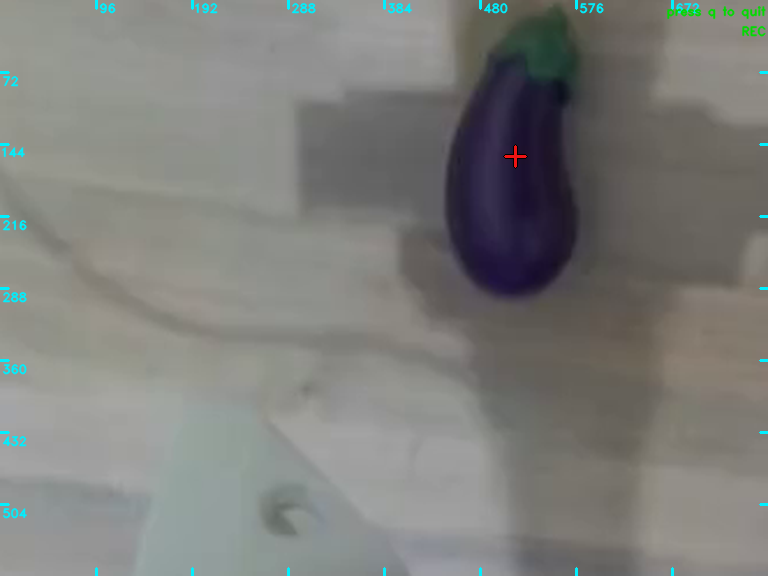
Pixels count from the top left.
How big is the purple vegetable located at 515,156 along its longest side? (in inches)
3.5 in
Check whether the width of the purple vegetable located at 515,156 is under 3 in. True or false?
true
